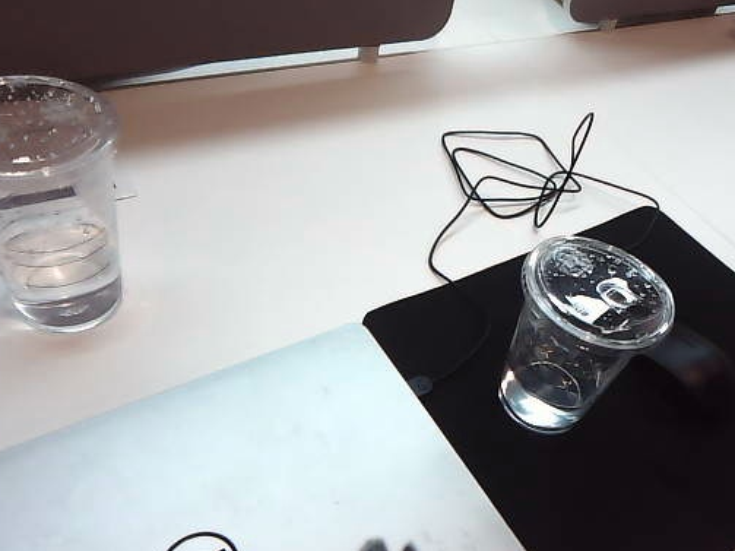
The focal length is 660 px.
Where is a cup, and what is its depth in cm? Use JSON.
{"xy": [46, 132], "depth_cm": 36.5}
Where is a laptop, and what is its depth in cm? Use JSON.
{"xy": [199, 516], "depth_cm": 36.9}
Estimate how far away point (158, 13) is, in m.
0.60
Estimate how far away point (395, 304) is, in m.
0.52
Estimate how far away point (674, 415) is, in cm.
50.8
